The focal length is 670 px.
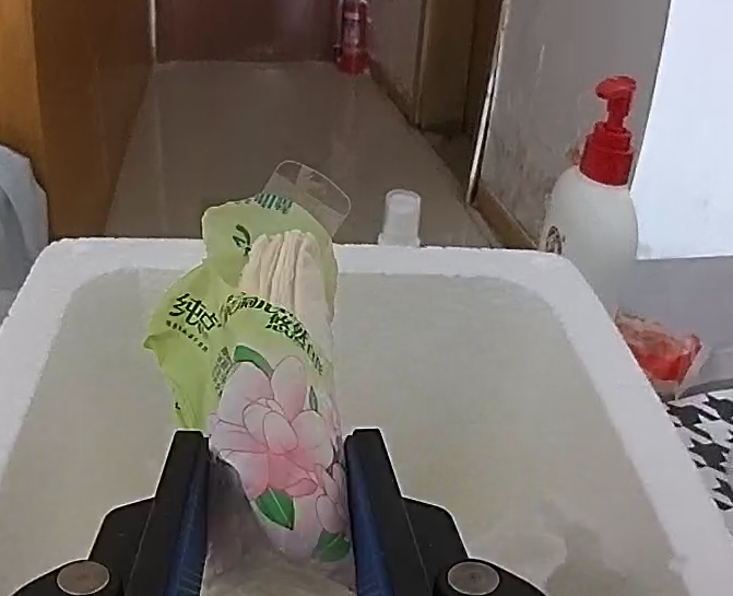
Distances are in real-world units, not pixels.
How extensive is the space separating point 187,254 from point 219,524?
0.398 ft

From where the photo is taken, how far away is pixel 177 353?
12.6cm

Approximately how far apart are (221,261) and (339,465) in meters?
0.047

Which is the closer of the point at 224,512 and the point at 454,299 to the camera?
the point at 224,512

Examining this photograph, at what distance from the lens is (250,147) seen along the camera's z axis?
257.9 centimetres

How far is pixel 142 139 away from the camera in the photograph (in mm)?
2574

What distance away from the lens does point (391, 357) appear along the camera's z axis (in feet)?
0.741

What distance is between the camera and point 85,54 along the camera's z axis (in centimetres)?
161.6

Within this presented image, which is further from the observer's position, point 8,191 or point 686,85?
point 686,85

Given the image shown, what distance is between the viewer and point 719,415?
409 mm

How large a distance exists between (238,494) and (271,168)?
7.944 feet

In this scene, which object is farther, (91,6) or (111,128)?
(111,128)

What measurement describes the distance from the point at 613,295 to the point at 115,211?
1.976 metres

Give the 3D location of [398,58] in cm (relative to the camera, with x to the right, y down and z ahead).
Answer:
(17.0, -112.6, 304.8)

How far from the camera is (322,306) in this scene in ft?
0.423

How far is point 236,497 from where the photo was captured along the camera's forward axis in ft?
0.323

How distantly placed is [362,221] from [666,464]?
2.032 metres

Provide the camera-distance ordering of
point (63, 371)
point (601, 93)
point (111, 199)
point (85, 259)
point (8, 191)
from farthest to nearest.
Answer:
point (111, 199) → point (8, 191) → point (601, 93) → point (85, 259) → point (63, 371)

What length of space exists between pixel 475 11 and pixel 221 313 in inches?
109.80

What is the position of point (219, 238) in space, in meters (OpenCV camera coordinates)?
(-0.030, -0.012, 0.133)

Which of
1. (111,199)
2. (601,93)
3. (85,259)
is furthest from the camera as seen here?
(111,199)

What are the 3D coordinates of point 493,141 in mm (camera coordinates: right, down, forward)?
(426, -509, 2158)

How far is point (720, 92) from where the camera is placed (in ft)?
4.398
